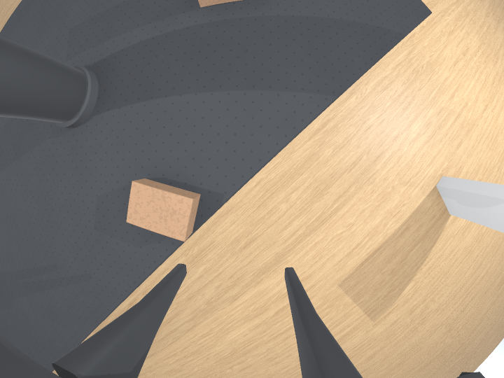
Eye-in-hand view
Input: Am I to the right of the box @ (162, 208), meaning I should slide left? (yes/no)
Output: Yes.
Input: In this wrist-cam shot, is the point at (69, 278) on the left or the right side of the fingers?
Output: left
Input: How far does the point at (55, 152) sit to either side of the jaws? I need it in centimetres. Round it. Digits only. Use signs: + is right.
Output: -29
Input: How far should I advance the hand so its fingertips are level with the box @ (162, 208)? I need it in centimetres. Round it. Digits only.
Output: 8
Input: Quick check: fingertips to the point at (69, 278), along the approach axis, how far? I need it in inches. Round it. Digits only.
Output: 4
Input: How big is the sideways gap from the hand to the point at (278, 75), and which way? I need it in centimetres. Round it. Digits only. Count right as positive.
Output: +4
